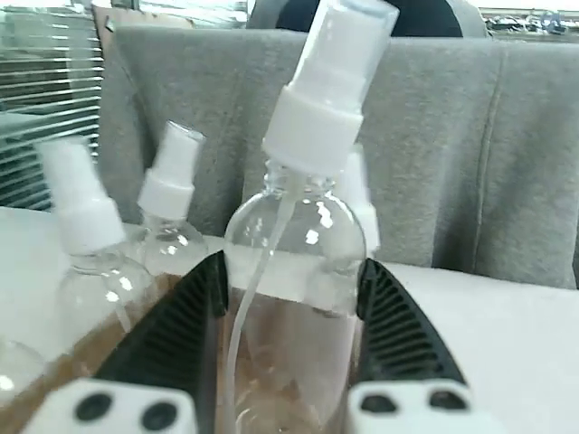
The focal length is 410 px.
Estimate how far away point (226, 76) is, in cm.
33.8
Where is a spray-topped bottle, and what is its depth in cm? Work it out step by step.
Pixel: (169, 246)
Endpoints: (169, 122), (169, 273)
Size in the image = 273 - 122 = 151 px
Actual size ≈ 6.9 cm
Distance = focal length * actual size / size in the image = 410 * 6.9 / 151 = 18.7 cm
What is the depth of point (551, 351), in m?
0.284
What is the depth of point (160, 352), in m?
0.090
